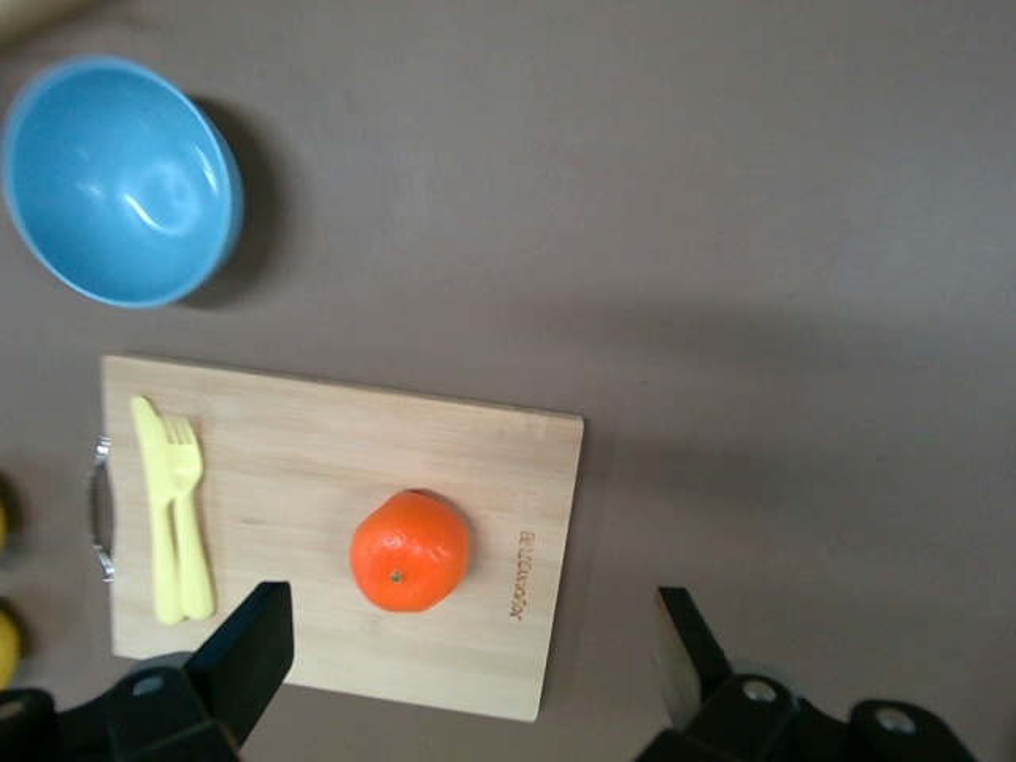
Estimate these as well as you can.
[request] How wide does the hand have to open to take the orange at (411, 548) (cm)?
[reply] About 7.9 cm
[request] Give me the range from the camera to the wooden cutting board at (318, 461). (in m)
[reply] About 0.423 m
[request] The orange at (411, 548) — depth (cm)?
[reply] About 37.4 cm
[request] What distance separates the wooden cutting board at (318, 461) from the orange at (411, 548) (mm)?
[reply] About 99 mm
